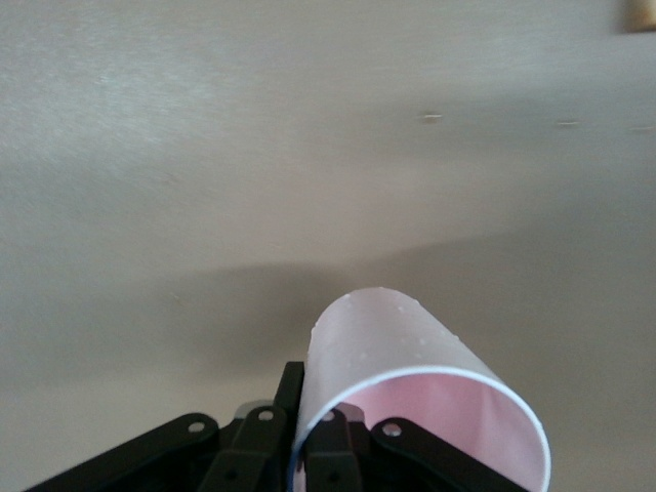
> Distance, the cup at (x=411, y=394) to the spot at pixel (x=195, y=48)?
20.6 centimetres.
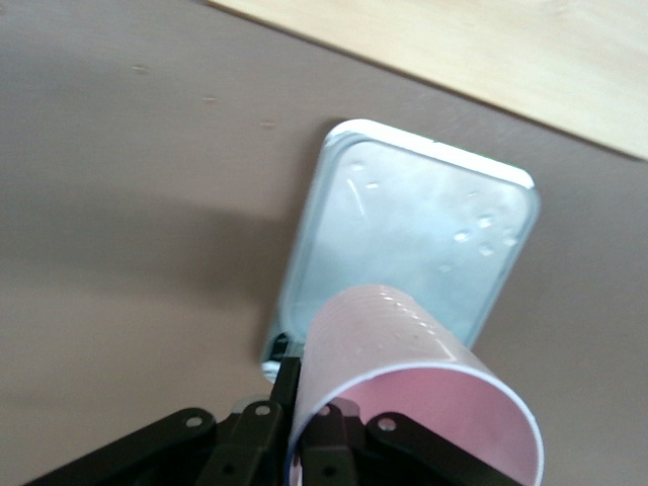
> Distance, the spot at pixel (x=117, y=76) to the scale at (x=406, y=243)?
20.4 centimetres.
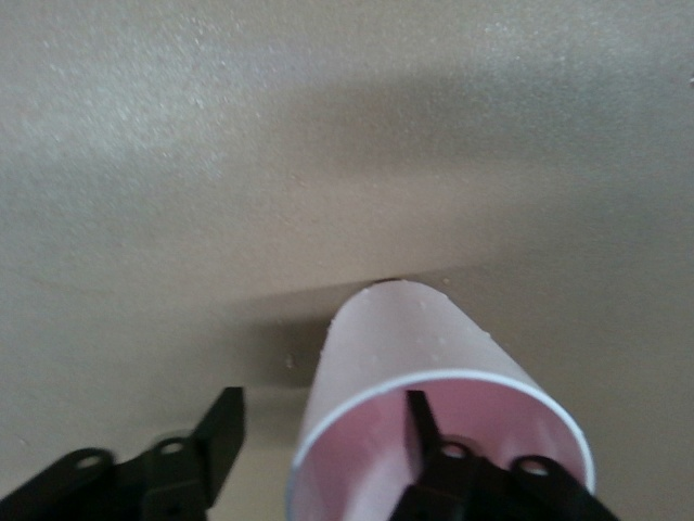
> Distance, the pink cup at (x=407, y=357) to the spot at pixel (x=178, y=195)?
11.0 centimetres.
